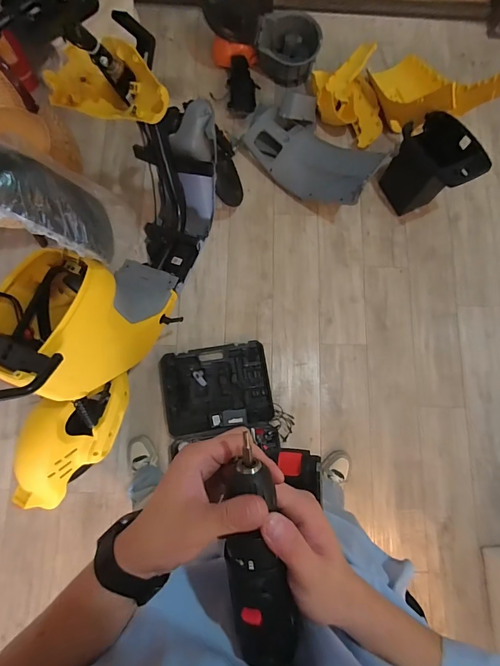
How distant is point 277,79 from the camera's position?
5.391 feet

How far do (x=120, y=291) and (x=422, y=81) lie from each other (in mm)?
1568

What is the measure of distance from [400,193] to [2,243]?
5.561 ft

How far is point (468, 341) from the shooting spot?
4.957ft

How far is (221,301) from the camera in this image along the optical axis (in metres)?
1.502

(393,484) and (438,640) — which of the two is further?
(393,484)

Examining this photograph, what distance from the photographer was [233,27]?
150.6 cm

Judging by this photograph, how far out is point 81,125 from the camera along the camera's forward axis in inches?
61.83

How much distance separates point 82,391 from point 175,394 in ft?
1.529

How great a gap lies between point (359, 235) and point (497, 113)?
2.587ft

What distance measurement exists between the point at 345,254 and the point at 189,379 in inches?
33.60

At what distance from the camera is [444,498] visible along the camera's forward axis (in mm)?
1428

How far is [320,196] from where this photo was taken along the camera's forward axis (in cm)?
152.9

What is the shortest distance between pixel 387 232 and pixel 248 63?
3.247 ft

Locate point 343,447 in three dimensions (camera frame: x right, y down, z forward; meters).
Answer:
(0.370, 0.456, 1.408)

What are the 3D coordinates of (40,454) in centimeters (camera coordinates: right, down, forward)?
(-60.6, 35.3, 100.1)

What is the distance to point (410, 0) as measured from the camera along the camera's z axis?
1816mm

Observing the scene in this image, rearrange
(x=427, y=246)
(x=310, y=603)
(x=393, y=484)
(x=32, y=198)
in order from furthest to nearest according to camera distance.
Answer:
(x=427, y=246)
(x=393, y=484)
(x=32, y=198)
(x=310, y=603)

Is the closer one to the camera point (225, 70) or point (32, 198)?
point (32, 198)

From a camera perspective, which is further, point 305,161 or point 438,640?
point 305,161

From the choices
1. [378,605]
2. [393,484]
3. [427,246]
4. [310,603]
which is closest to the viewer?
[310,603]

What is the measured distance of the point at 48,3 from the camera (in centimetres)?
64.5

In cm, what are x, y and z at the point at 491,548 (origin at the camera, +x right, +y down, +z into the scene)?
(97.6, 87.3, 143.0)
